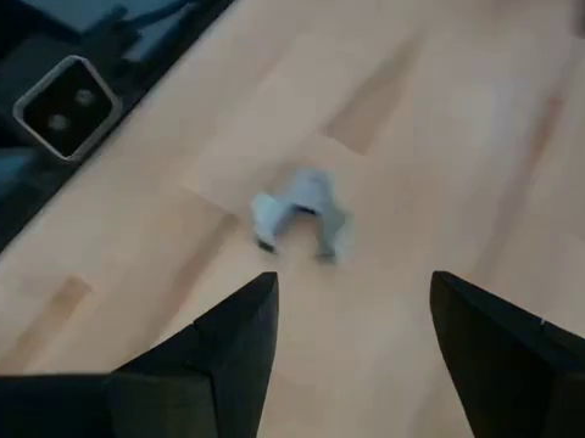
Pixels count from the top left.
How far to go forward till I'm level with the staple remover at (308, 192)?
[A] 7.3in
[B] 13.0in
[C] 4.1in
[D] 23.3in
C
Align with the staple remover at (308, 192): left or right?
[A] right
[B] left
B
